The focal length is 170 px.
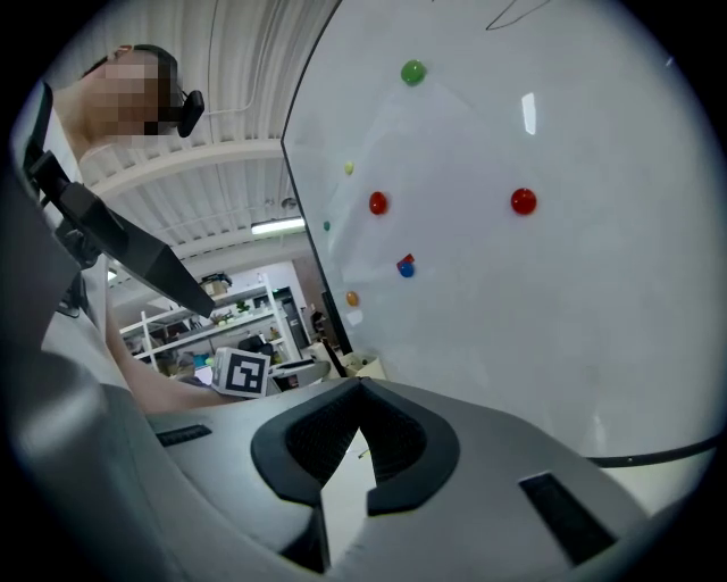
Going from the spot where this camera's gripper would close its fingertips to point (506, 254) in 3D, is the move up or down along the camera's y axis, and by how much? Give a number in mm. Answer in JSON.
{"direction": "up", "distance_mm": 83}

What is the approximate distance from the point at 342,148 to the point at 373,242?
7.29 inches

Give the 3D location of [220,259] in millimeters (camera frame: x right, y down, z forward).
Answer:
(-2514, -517, 2495)

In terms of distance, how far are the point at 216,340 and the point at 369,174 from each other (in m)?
3.29

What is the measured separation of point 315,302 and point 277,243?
2.49 m

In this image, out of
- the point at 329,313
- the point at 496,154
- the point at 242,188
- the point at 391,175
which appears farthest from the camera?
the point at 242,188

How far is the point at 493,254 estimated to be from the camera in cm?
13.0

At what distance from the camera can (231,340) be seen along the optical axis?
2.33 meters

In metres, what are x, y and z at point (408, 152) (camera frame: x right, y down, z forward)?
(0.053, -0.158, 0.164)

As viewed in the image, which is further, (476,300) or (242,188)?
(242,188)

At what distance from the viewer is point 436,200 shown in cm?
15.9

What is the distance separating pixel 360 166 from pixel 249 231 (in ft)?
10.32

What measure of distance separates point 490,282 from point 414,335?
0.13 m

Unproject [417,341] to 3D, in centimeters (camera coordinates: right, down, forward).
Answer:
(7.8, 7.6, 23.4)

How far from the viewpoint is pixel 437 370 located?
0.21 metres

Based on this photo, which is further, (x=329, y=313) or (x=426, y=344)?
(x=329, y=313)

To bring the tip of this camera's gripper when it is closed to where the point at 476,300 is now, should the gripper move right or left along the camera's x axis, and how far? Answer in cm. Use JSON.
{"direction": "right", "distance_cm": 12.1}

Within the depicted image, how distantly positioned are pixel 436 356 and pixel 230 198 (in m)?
2.75

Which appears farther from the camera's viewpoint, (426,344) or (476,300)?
(426,344)

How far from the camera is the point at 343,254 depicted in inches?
13.13

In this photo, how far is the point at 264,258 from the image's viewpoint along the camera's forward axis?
2.93m

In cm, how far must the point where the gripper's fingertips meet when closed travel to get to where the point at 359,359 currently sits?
28.5

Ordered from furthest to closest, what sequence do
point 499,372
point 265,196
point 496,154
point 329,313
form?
point 265,196
point 329,313
point 499,372
point 496,154

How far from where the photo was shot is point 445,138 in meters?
0.13

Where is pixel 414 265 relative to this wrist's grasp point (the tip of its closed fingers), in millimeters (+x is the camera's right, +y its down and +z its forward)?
(70, -82, 99)

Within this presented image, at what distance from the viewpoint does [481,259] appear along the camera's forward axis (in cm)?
14.1

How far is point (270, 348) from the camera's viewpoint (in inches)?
83.34
